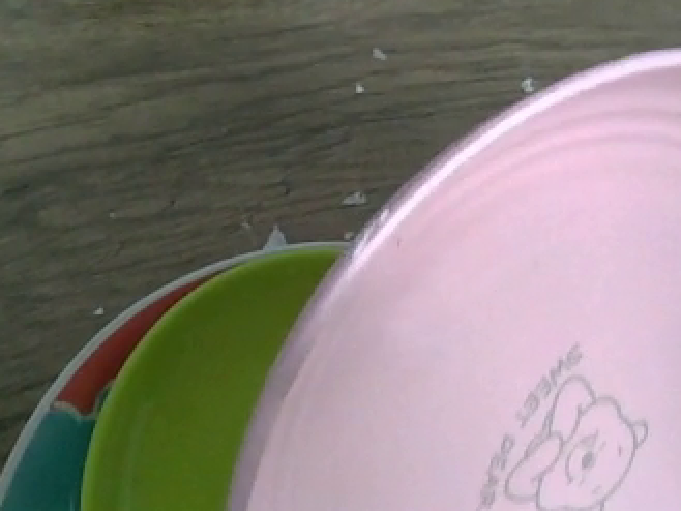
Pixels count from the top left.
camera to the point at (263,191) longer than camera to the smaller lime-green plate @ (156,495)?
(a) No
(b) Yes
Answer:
(b) Yes
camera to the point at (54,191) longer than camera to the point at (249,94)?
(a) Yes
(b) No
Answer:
(b) No
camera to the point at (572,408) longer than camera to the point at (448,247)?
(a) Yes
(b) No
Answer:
(a) Yes
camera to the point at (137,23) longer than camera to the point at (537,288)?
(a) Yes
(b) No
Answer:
(a) Yes
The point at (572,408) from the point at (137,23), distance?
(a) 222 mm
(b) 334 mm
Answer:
(a) 222 mm
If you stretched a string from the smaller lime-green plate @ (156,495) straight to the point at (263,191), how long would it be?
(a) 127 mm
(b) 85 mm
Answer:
(a) 127 mm
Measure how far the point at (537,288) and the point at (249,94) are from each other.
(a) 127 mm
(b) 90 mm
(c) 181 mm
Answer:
(c) 181 mm
